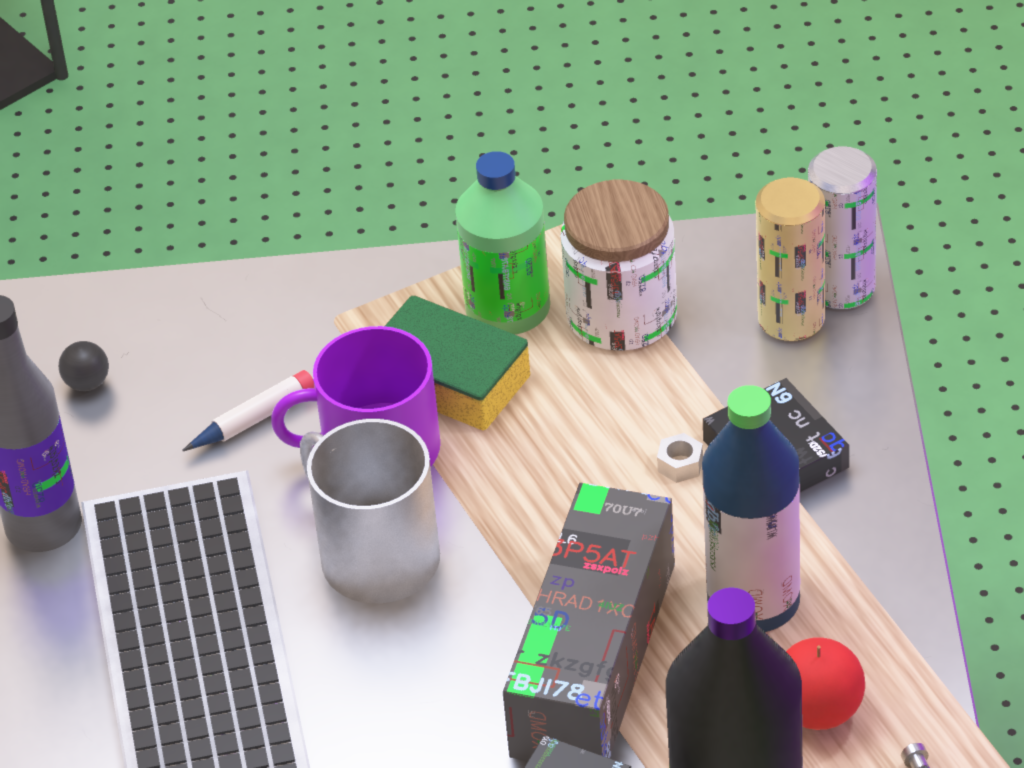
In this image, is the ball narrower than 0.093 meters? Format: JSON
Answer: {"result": true}
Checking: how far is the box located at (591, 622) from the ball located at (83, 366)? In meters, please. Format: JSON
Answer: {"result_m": 0.51}
